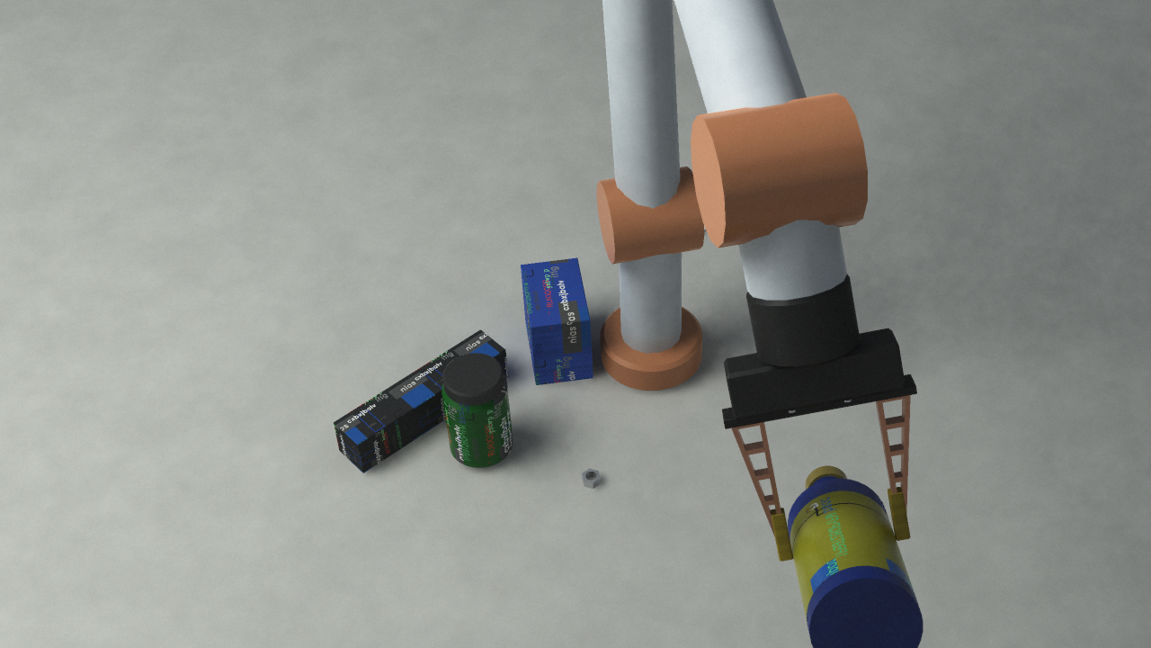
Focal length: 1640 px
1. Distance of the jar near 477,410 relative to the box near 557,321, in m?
Estimated: 0.14 m.
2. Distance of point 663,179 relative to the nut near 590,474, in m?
Estimated: 0.29 m.
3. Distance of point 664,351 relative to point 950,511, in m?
Estimated: 0.31 m.
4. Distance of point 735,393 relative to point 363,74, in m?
Estimated: 1.15 m.
